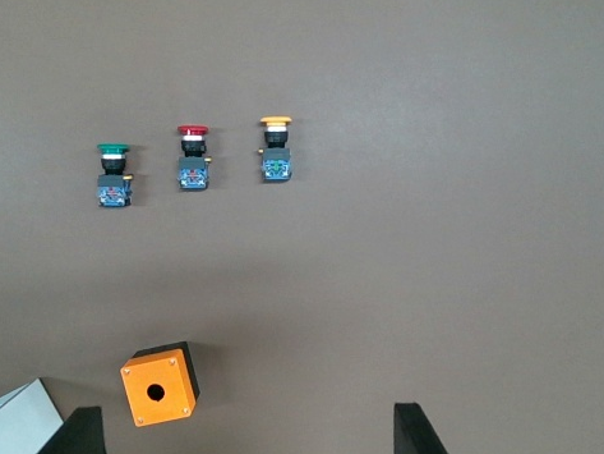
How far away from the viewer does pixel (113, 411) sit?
Maybe 26.0 inches.
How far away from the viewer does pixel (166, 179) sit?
Maybe 24.9 inches.
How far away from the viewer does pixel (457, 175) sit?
Maybe 25.2 inches.
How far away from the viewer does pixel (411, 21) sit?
Maybe 24.4 inches.
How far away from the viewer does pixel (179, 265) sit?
Maybe 25.4 inches.
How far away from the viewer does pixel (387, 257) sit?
Maybe 25.6 inches.
